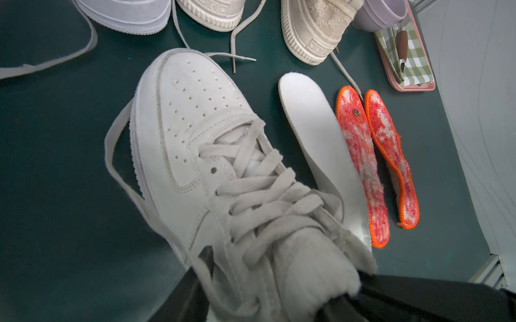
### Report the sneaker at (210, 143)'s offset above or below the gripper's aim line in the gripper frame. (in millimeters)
up: 44 millimeters

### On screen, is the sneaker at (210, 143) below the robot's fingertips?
no

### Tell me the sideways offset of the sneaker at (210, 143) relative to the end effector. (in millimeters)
left: 29 millimeters

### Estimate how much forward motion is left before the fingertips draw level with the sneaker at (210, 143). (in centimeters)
4.3 centimeters

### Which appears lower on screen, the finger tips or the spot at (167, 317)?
the spot at (167, 317)

